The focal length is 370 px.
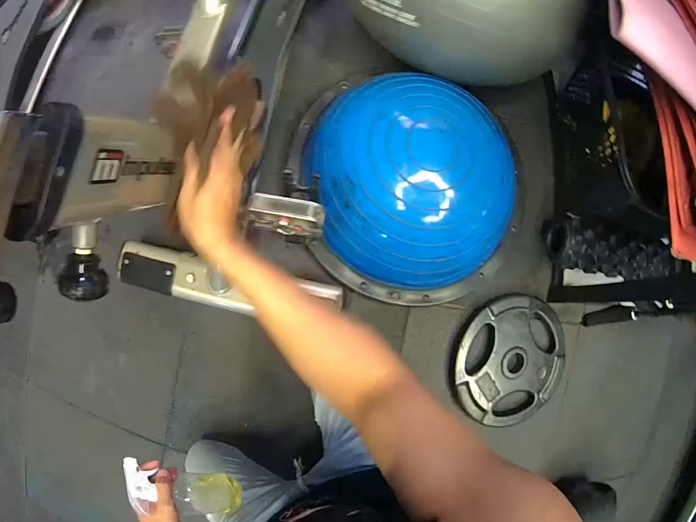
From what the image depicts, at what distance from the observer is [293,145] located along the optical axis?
0.82 metres

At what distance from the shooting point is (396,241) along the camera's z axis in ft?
2.37

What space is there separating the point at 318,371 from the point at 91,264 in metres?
0.25

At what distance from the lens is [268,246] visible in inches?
33.44

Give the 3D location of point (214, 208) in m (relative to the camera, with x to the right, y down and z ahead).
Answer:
(-0.145, -0.056, 0.385)

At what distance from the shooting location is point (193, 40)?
391 mm

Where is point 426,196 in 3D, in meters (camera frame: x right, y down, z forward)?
(0.152, -0.117, 0.692)

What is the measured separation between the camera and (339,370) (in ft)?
1.18

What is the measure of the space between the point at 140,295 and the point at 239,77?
0.64 metres

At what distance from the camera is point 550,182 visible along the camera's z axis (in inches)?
35.82

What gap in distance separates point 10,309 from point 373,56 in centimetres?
94.8

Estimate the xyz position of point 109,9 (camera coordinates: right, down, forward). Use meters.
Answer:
(-0.838, -0.946, 0.942)

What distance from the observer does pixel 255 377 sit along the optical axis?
804 millimetres

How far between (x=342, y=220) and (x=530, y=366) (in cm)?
58.1

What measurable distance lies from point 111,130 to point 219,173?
14.6 cm

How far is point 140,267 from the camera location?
733 millimetres

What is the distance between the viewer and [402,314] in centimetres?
83.7

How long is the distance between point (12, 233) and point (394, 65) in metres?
0.90
